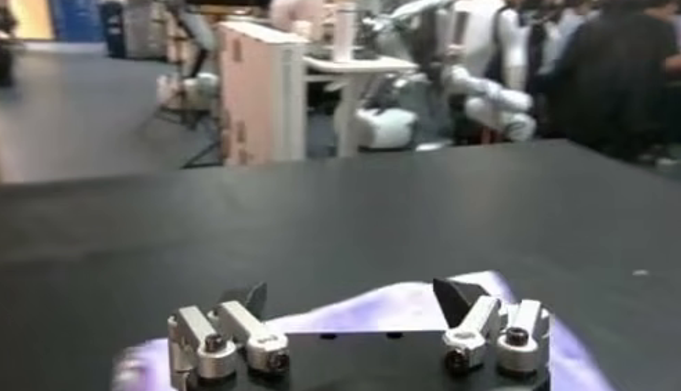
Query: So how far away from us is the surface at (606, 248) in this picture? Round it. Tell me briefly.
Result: Around 50 centimetres.
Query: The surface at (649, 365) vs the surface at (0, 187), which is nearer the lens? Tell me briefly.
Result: That's the surface at (649, 365).
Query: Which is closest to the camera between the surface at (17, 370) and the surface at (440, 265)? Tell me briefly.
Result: I'd say the surface at (17, 370).
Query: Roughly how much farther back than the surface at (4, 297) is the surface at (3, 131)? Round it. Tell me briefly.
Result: The surface at (3, 131) is 287 centimetres farther back.
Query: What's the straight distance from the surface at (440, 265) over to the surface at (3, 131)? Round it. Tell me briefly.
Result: Close to 383 centimetres.
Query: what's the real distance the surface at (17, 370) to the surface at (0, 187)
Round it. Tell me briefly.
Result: My estimate is 34 centimetres.
